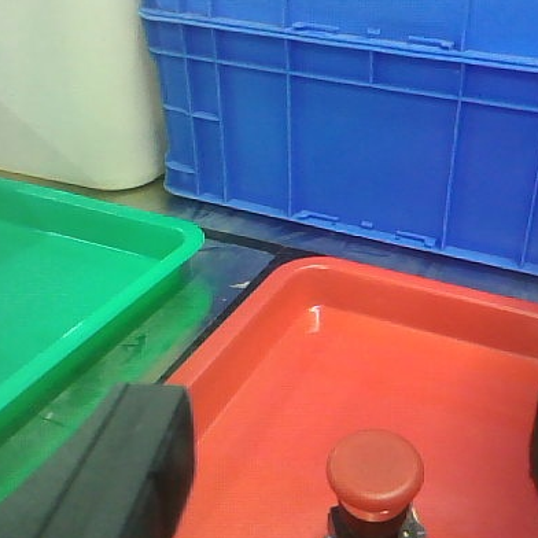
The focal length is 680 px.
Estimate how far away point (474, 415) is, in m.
0.400
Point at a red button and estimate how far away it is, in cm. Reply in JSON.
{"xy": [373, 467], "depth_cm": 26.8}
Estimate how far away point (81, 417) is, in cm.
38.8
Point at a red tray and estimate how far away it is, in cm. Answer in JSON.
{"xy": [339, 347], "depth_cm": 44.9}
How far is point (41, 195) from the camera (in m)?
0.563
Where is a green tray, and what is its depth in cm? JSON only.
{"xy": [44, 272], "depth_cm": 51.9}
